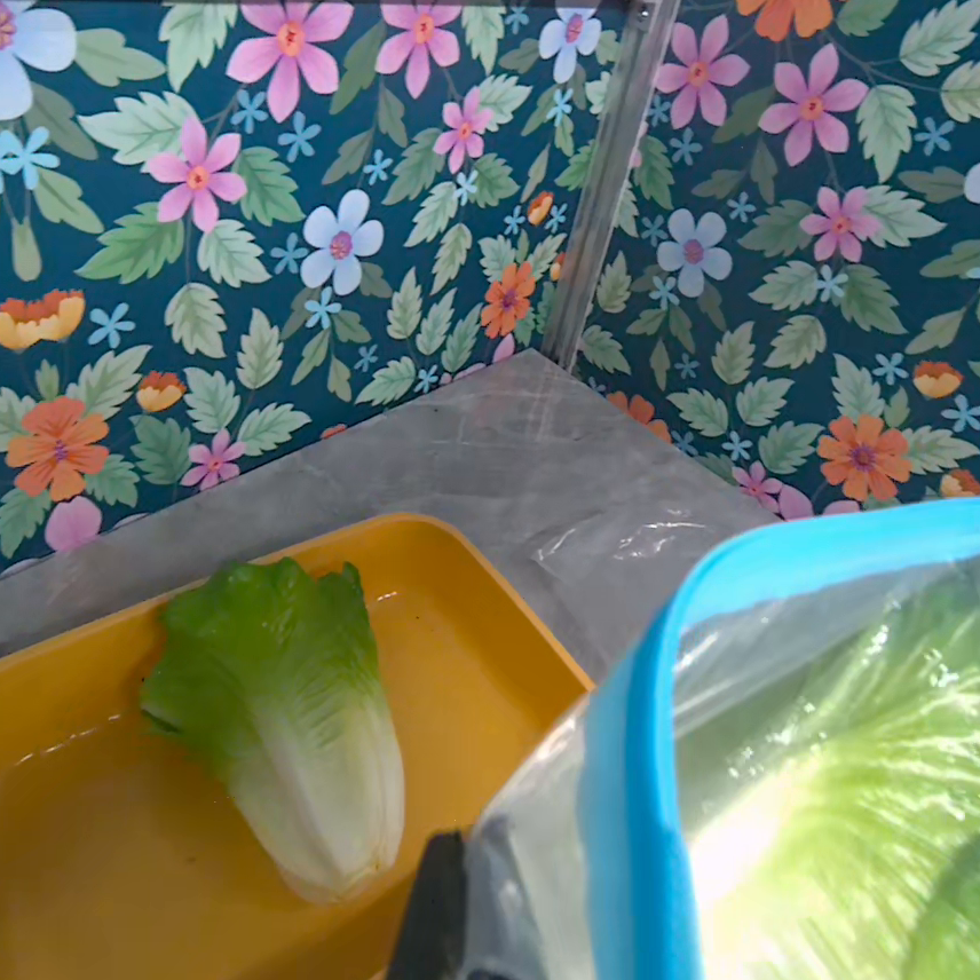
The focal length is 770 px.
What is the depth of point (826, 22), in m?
0.660
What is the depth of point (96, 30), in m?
0.445
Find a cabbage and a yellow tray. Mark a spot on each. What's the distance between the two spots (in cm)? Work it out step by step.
Cabbage: at (260, 690), depth ≈ 43.1 cm
Yellow tray: at (145, 977), depth ≈ 39.4 cm
Difference across the image ≈ 13.5 cm
Depth difference = 43.1 - 39.4 = 3.7 cm
Distance = sqrt(difference across the image^2 + depth difference^2) = sqrt(13.5^2 + 3.7^2) = 14.0 cm
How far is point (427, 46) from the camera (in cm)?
61.1
